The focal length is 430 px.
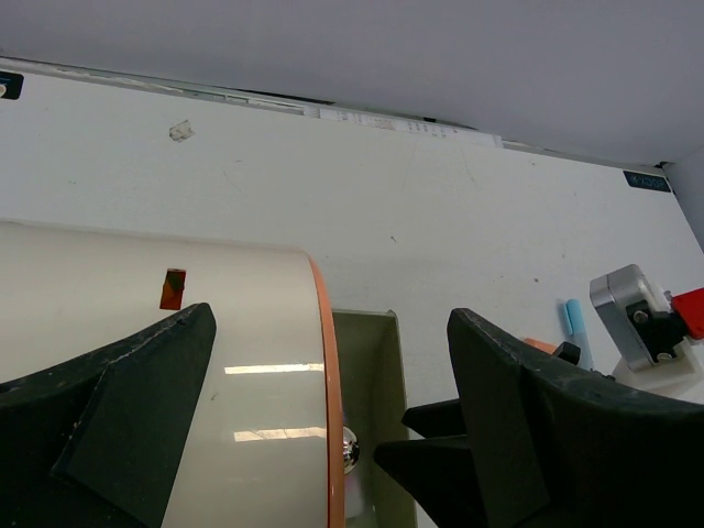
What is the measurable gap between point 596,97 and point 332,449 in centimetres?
69.6

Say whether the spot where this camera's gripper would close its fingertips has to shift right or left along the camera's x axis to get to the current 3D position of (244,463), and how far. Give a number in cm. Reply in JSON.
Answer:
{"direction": "left", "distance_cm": 2.5}

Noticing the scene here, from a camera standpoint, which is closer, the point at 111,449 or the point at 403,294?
the point at 111,449

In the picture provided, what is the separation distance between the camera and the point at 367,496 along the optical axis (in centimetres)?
36.6

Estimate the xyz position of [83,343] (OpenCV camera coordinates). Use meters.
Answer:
(-0.082, 0.024, 0.134)

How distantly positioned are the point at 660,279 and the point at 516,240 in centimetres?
26.5

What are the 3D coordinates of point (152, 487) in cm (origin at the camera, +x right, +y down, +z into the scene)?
(-4.7, 5.4, 10.6)

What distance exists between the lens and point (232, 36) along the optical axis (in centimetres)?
47.6

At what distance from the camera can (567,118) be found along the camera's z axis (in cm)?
66.8

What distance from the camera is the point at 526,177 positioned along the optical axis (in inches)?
25.21

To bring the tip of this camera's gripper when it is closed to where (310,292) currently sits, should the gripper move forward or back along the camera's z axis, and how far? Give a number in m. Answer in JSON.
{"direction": "forward", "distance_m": 0.029}

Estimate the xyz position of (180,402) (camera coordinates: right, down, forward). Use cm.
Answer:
(-4.7, 3.9, 12.4)

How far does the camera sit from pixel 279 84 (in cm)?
54.5

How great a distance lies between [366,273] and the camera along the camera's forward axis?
0.477 metres

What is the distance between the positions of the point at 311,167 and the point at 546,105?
0.382 m

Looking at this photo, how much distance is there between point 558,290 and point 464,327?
1.642 ft

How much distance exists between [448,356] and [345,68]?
0.370 m

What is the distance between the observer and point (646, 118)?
2.265 feet

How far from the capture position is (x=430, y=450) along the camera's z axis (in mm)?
235

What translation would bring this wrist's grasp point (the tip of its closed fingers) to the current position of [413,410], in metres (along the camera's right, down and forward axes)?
(0.054, 0.083, 0.153)

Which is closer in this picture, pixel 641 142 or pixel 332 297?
pixel 332 297

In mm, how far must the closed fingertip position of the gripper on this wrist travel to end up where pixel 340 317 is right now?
203

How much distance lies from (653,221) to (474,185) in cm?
35.4

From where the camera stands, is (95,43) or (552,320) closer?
(95,43)

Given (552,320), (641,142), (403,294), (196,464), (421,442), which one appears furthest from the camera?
(641,142)

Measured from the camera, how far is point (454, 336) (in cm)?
14.3

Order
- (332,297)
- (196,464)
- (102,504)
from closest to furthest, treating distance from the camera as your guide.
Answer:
(102,504) → (196,464) → (332,297)
